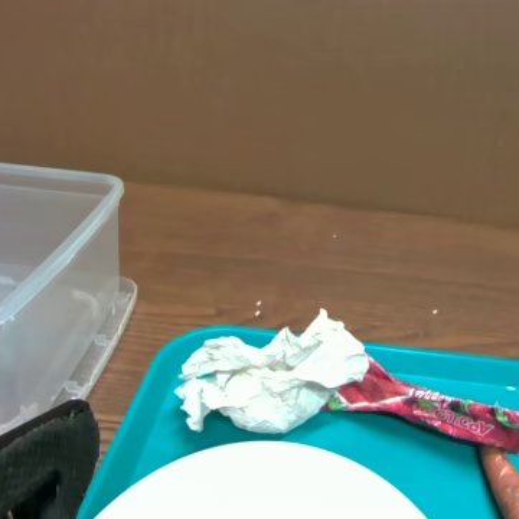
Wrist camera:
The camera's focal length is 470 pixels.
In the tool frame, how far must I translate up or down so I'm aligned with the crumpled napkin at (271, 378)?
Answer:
down 4.4 inches
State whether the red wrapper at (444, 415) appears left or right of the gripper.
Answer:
right
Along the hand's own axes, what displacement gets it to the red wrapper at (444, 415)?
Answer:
right 3.0 inches; down 5.5 inches; forward 5.8 inches
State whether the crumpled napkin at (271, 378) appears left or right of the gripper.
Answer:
left
